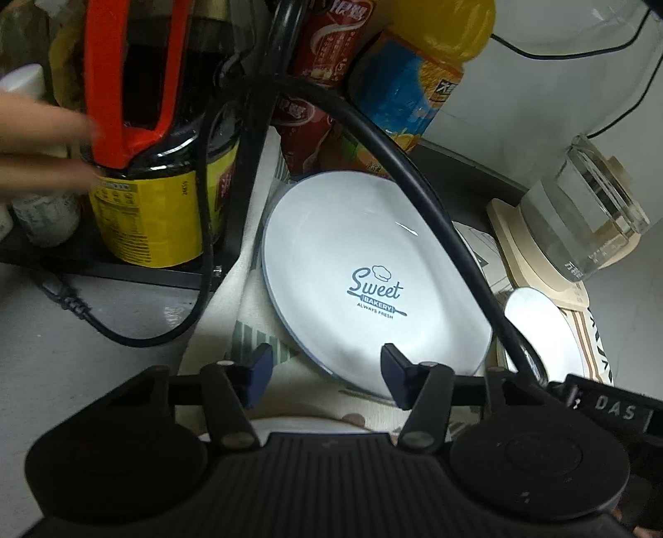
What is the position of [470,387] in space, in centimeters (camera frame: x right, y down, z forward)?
(4.7, 3.6, 8.9)

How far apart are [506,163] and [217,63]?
43.7 centimetres

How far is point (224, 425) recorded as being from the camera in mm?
64

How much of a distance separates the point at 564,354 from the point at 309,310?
1.055 feet

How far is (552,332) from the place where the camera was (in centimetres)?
29.9

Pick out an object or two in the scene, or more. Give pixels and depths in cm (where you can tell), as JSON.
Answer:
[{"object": "dark sauce bottle", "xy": [149, 199], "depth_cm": 12.8}, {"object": "black cable", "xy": [419, 182]}]

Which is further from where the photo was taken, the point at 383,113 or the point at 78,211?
the point at 383,113

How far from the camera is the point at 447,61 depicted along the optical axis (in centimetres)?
18.3

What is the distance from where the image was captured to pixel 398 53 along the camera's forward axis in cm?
18.7

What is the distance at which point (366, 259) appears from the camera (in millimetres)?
264

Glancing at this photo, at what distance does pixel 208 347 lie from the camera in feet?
0.534

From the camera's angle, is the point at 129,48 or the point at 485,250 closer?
the point at 129,48

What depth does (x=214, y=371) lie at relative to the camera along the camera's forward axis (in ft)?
0.303

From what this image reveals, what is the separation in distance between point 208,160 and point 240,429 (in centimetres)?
12.2

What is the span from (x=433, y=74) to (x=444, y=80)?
0.51 inches

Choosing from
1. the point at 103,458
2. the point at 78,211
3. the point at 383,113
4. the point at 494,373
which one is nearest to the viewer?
the point at 103,458

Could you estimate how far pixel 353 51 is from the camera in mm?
207

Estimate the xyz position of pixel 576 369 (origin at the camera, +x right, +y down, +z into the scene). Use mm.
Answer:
(302, 113, 272)
